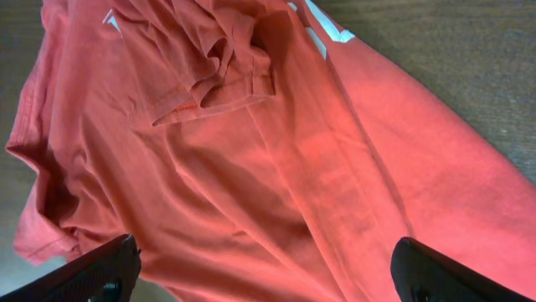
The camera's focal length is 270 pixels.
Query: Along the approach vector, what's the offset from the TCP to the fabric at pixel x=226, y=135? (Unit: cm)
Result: Something like 14.2 centimeters.
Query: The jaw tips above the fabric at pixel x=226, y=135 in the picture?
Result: No.
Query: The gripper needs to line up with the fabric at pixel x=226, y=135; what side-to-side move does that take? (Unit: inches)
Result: That's 1.3 inches left.
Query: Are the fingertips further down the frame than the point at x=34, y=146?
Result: Yes.
